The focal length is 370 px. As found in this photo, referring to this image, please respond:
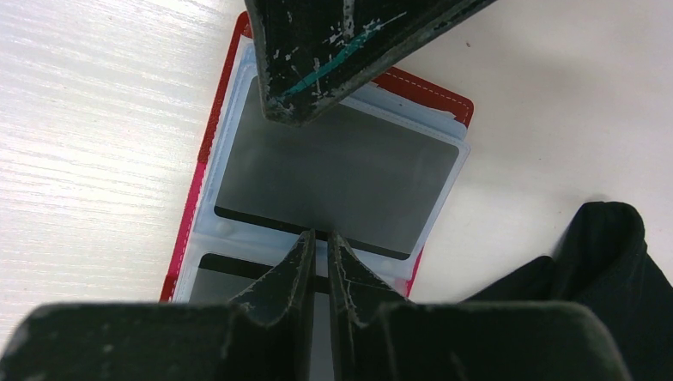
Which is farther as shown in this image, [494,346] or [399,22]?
[399,22]

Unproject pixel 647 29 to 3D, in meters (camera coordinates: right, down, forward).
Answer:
(0.158, -0.082, 0.194)

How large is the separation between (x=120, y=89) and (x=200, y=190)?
44 mm

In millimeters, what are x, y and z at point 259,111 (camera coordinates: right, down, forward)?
(-27, -28, 132)

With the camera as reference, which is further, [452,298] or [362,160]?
[452,298]

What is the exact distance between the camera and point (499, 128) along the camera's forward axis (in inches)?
6.93

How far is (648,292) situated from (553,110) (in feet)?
0.374

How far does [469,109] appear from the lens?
0.554 ft

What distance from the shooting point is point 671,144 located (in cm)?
21.2

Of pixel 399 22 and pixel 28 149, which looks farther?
pixel 28 149

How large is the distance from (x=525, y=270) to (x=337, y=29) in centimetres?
16.4

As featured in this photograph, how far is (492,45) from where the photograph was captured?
0.168m

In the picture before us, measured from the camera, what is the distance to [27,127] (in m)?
0.120

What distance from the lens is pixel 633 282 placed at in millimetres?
187

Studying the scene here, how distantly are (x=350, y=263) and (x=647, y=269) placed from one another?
0.642 feet

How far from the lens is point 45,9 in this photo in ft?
0.384

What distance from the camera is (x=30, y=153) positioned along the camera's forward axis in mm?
121

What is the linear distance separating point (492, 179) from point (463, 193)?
0.056ft

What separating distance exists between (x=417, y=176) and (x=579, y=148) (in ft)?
0.326

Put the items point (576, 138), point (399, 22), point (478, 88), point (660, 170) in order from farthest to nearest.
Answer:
point (660, 170) > point (576, 138) > point (478, 88) > point (399, 22)

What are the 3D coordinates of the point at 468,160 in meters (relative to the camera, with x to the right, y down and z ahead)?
(0.061, -0.014, 0.173)

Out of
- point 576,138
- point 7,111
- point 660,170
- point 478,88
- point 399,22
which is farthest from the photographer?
point 660,170

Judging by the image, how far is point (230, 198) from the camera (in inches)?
5.36
